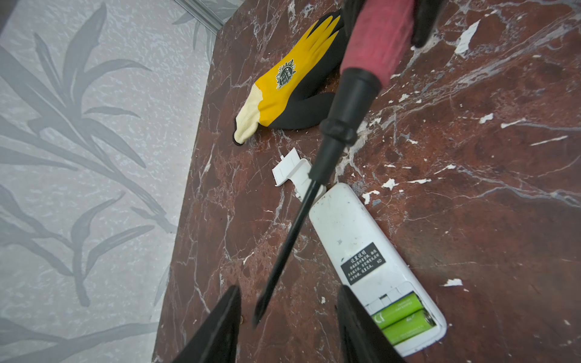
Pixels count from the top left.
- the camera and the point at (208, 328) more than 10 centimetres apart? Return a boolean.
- false
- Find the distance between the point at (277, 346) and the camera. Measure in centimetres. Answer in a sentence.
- From where the picture was taken, the point at (277, 346) is about 23.3 centimetres away.
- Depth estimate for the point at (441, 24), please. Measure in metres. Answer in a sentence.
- The point at (441, 24) sits 0.193 metres from the camera.
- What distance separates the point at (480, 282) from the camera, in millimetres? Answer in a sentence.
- The point at (480, 282) is at a depth of 138 millimetres.
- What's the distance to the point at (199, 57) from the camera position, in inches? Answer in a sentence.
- The z-distance from the camera to the point at (199, 57) is 24.8 inches.
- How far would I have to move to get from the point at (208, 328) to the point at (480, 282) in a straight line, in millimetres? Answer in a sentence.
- The real-world distance between the point at (208, 328) and the point at (480, 282) is approximately 172 millimetres.
